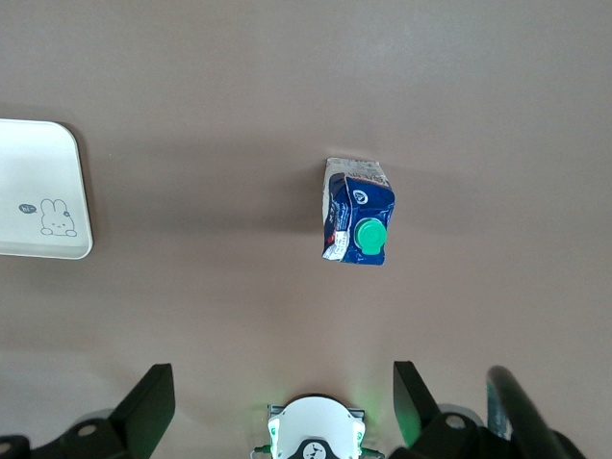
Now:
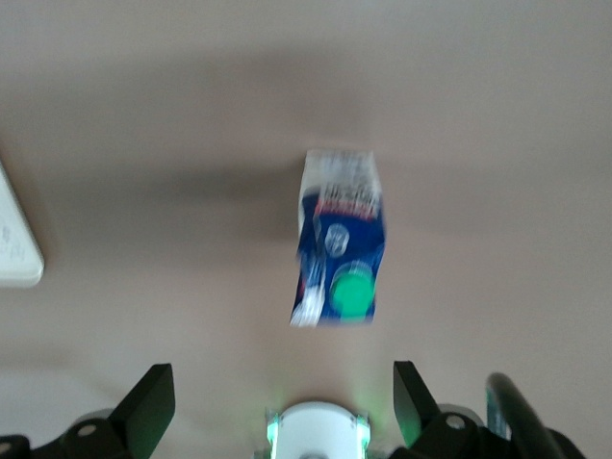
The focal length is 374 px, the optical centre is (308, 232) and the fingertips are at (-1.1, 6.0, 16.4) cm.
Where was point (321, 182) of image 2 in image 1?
[343, 171]
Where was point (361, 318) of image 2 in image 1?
[375, 260]
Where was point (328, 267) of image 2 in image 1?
[354, 214]
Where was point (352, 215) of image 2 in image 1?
[371, 182]
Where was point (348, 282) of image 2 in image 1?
[368, 227]
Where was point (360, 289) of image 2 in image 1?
[375, 234]
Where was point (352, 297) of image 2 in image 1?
[370, 239]
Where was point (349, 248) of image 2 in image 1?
[369, 202]
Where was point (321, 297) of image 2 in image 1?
[347, 238]
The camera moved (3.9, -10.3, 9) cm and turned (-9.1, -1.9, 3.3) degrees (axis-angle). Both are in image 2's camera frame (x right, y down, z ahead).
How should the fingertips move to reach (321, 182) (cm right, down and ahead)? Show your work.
Match in image 1: (343, 171)
Lens distortion: small
With the camera's turn undone = (343, 171) rotated by (9.1, 1.9, -3.3) degrees = (352, 105)
Shift in y = 105 - 182 = -77 px
Pixels from centre = 105 - 232 = -127 px
Depth = (focal length * move down - pixels from centre * move ahead) / shift = (374 * (-10.3) - (-127) * 9) / (-77) = (-3852.2 - (-1143)) / (-77) = -2709.2 / (-77) = 35.2 cm
Right of the camera = (x - centre x) * depth / focal length = (321 - 308) * 35.2 / 374 = 1.2 cm
Down from the camera = (y - centre y) * depth / focal length = (182 - 232) * 35.2 / 374 = -4.7 cm
From the fingertips = (right, down, depth) - fingertips = (1.2, -4.7, 35.2) - (-1.1, 6.0, 16.4) = (2.3, -10.7, 18.8) cm
Between the fingers? no
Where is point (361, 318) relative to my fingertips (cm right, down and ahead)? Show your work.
Match in image 1: (375, 260)
Lens distortion: small
With the camera's turn undone = (375, 260) rotated by (9.1, 1.9, -3.3) degrees = (388, 196)
Shift in y = 196 - 318 = -122 px
Pixels from centre = 196 - 232 = -36 px
Depth = (focal length * move down - pixels from centre * move ahead) / shift = (374 * (-10.3) - (-36) * 9) / (-122) = (-3852.2 - (-324)) / (-122) = -3528.2 / (-122) = 28.9 cm
Right of the camera = (x - centre x) * depth / focal length = (361 - 308) * 28.9 / 374 = 4.1 cm
Down from the camera = (y - centre y) * depth / focal length = (318 - 232) * 28.9 / 374 = 6.6 cm
From the fingertips = (right, down, depth) - fingertips = (4.1, 6.6, 28.9) - (-1.1, 6.0, 16.4) = (5.2, 0.6, 12.5) cm
Between the fingers? no
